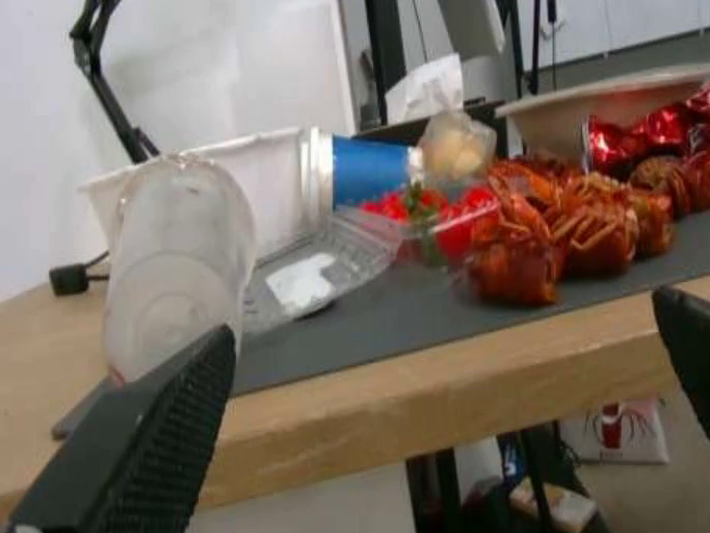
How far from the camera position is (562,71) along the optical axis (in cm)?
261.3

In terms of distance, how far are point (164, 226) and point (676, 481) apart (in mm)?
1446

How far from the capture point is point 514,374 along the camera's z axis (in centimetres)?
19.5

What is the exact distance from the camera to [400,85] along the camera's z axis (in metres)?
0.780

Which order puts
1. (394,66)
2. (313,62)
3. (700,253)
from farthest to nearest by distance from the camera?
(394,66) > (313,62) > (700,253)

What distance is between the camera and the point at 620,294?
22.4 cm

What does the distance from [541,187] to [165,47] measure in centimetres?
65.3

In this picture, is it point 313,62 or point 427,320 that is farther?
point 313,62

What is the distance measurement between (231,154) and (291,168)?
0.066 metres

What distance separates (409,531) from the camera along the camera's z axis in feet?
3.136

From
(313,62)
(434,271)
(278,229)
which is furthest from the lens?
(313,62)

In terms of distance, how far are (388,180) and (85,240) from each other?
60.4 cm

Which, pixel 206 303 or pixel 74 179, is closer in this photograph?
pixel 206 303

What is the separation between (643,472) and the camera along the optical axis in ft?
4.309

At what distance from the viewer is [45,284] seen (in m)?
0.814

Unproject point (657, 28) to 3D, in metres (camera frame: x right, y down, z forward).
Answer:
(1.544, -0.909, 2.454)

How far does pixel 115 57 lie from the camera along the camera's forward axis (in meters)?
0.819

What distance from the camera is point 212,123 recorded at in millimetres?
823

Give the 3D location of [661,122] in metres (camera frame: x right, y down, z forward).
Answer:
(0.244, -0.086, 0.383)

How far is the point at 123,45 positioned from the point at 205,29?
0.423 ft

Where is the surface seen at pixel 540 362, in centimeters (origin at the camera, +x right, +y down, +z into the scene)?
(7.4, 2.9, 19.4)

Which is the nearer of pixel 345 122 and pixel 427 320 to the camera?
pixel 427 320

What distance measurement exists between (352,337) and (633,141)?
277mm
